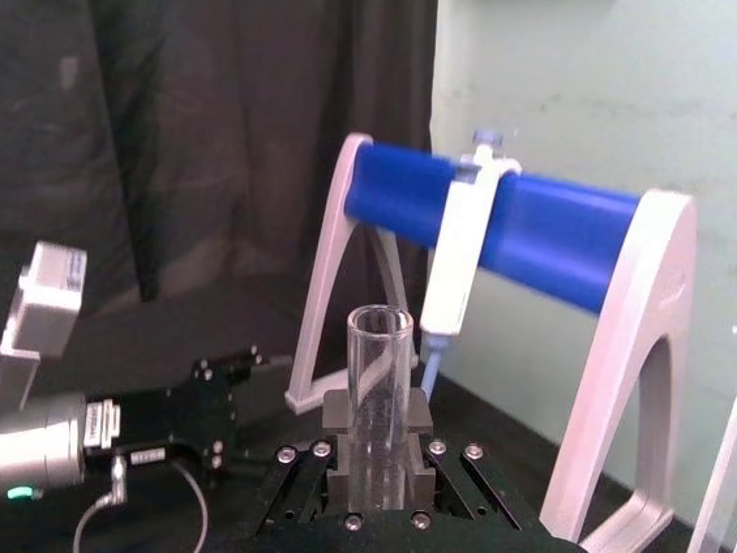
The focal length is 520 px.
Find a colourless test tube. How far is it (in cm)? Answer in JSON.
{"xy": [378, 328], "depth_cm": 14.3}
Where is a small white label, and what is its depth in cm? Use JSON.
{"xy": [149, 455], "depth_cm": 33.4}
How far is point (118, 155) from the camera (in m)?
0.69
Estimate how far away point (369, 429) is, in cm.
14.0
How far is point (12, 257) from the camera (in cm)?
64.8
